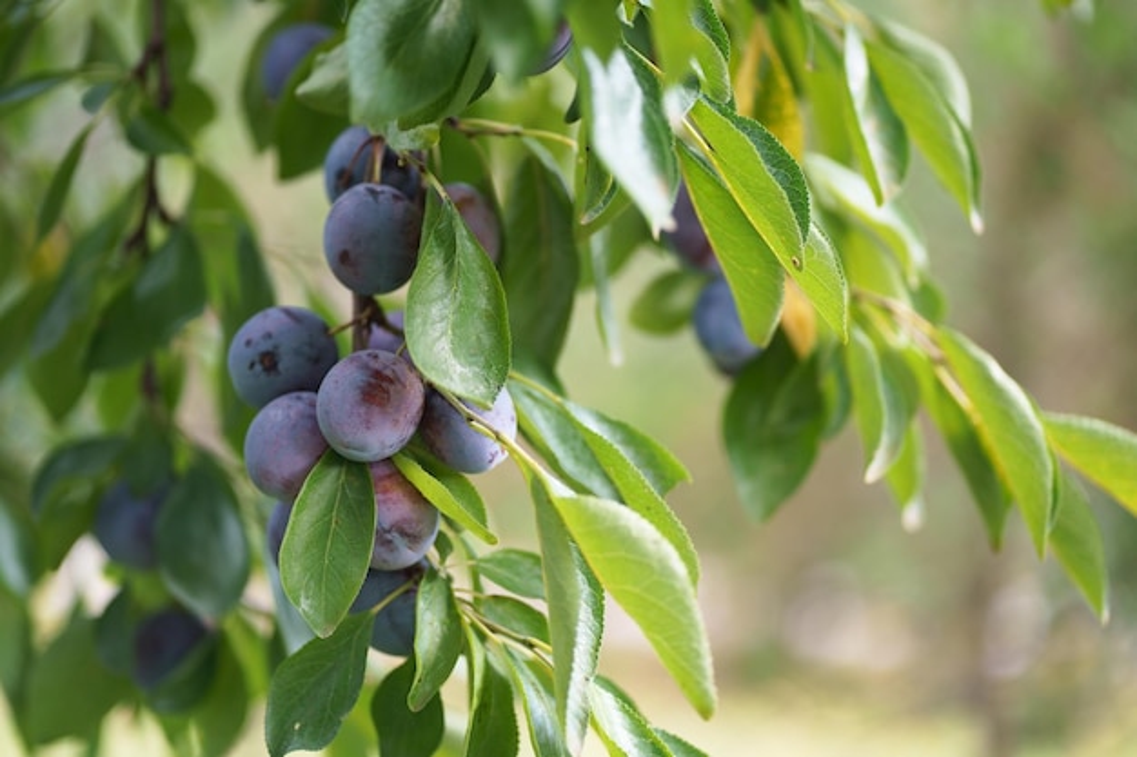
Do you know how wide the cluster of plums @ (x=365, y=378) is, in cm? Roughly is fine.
That'd be about 9 centimeters.

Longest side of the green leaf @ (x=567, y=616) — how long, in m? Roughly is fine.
That's around 0.08 meters.

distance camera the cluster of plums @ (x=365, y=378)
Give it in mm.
The camera is 661 millimeters from the cluster of plums @ (x=365, y=378).

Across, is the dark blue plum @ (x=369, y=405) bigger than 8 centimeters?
No.

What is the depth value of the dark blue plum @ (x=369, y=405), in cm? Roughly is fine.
It's about 65 centimeters away.

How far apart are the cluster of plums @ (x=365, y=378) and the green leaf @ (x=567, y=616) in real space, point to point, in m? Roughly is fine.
Approximately 0.10 meters.

